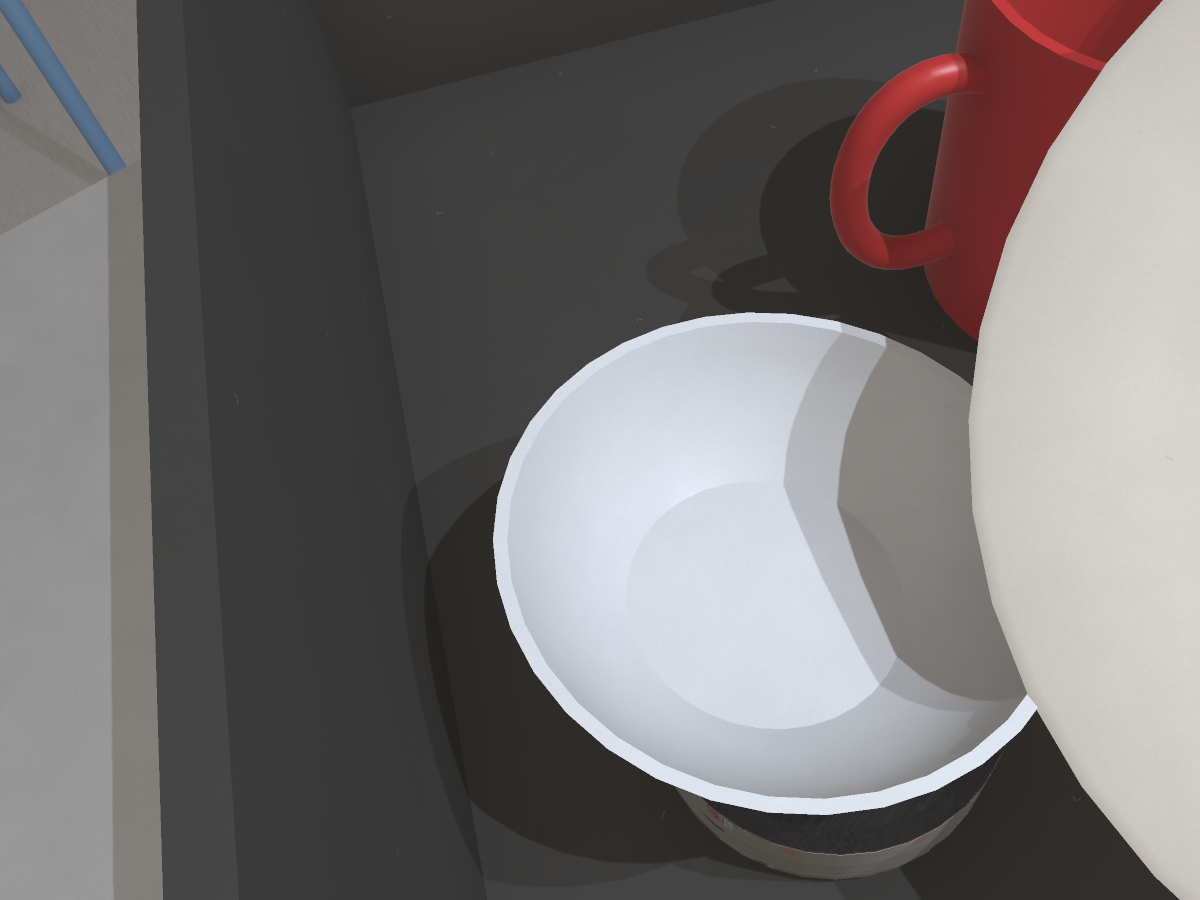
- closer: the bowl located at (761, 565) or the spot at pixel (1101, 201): the spot at pixel (1101, 201)
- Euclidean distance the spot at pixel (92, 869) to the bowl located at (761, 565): 7.5 inches
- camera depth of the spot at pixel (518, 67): 17.4 inches
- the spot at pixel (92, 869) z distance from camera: 12.1 inches
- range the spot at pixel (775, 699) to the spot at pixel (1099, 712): 2.7 inches
